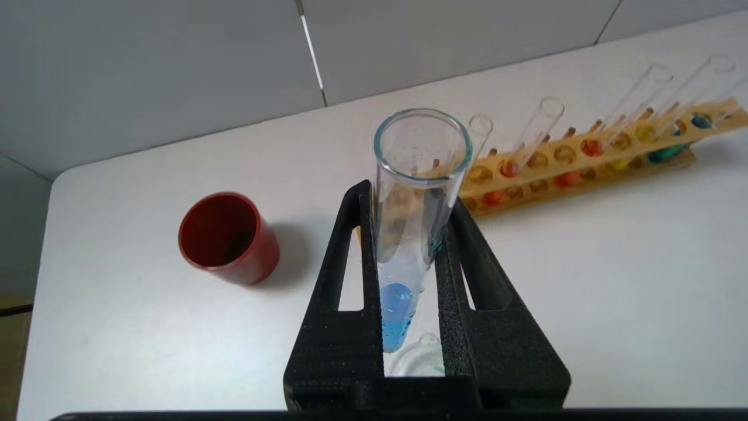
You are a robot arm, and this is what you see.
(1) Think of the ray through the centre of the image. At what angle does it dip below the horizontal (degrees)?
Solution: 65 degrees
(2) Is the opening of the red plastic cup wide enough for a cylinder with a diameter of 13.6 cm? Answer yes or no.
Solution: no
